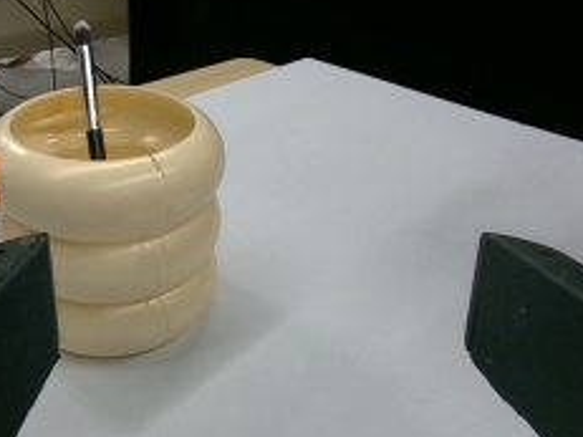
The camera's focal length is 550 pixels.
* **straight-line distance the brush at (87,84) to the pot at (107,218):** 7.7 cm.
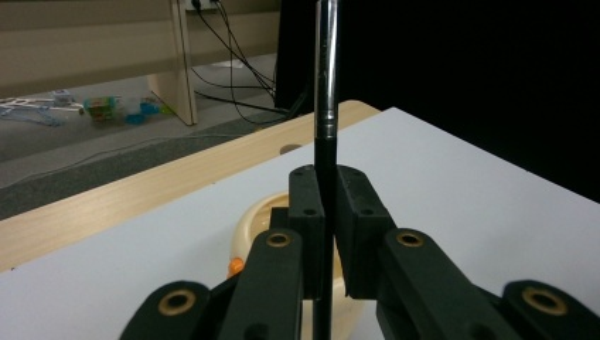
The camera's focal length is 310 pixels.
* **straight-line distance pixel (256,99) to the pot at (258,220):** 190.1 cm.
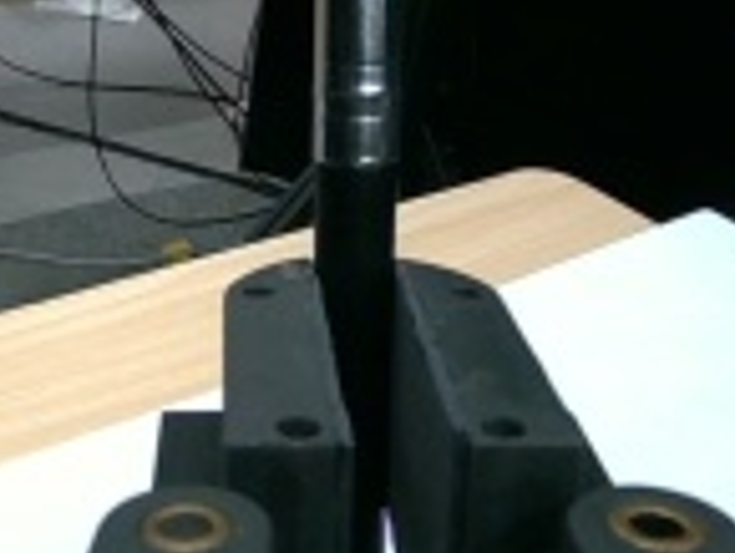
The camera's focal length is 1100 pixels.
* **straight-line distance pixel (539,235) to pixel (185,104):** 166.6 cm.
